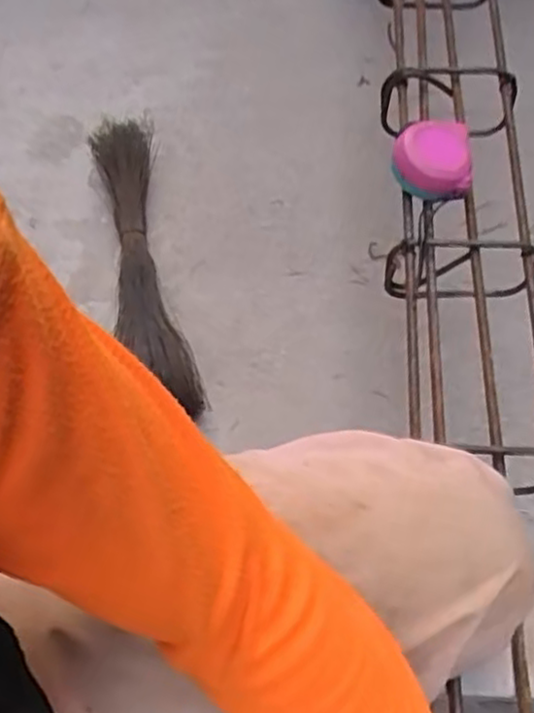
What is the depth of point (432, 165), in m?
0.68
